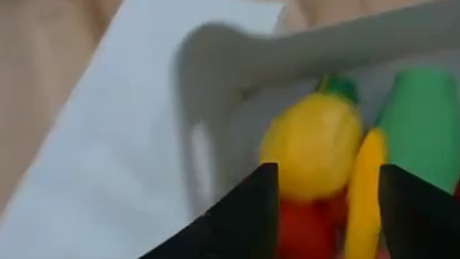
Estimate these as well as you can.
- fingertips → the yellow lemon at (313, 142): 8.0 centimetres.
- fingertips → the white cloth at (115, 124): 18.5 centimetres.
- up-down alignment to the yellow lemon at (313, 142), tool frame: 2.1 centimetres down.
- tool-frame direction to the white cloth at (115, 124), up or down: Down.
